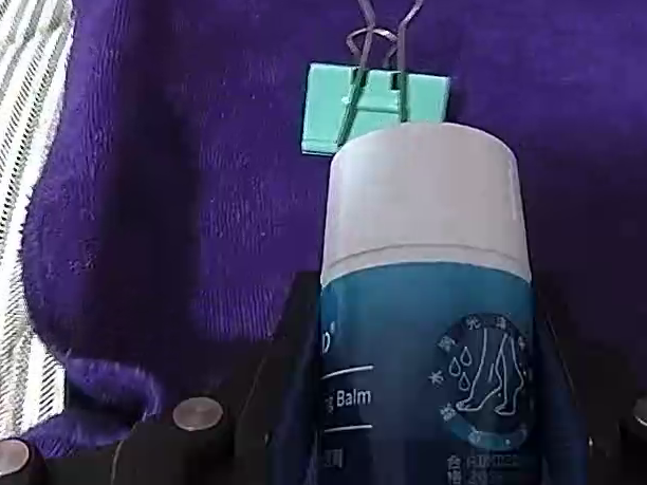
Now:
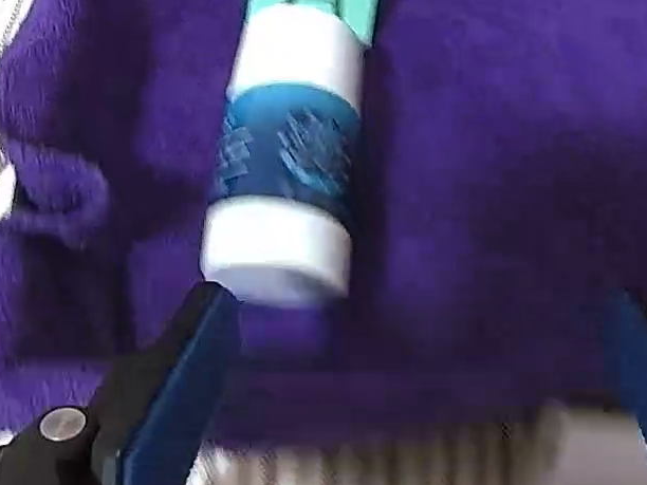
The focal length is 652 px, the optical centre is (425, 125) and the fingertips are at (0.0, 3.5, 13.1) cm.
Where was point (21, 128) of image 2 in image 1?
[61, 295]
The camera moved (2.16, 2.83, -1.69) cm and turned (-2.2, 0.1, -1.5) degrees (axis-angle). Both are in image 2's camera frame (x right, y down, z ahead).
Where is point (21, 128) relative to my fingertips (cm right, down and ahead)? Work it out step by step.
In image 1: (61, 295)
Lens distortion: too large to triangulate
Depth ≈ 13.8 cm
Right of the camera ≈ -9.9 cm
Down from the camera ≈ 0.1 cm
From the fingertips = (right, down, depth) - fingertips = (-9.9, 0.1, 13.8) - (0.0, 3.5, 13.1) = (-9.9, -3.4, 0.7) cm
Between the fingers? no
